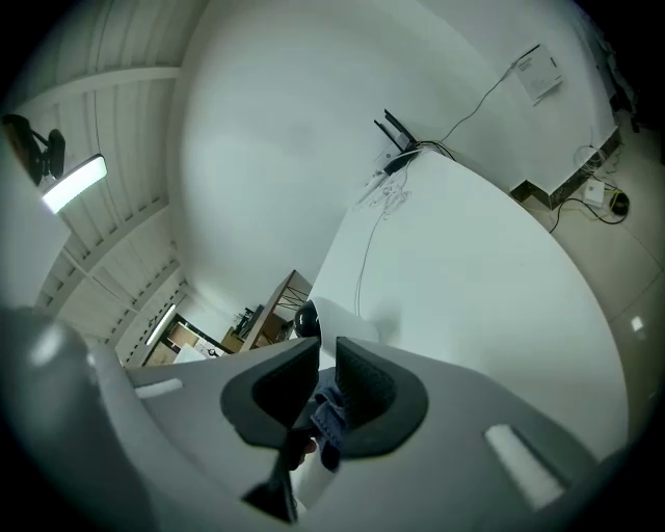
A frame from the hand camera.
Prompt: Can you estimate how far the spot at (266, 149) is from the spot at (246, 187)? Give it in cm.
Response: 37.4

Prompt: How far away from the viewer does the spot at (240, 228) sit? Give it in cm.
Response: 143.3

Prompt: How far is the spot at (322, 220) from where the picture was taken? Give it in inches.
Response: 46.0

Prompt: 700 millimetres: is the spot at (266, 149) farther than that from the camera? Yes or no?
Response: Yes

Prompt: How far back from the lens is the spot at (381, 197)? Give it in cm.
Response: 55.1

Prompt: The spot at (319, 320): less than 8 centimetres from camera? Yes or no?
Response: No

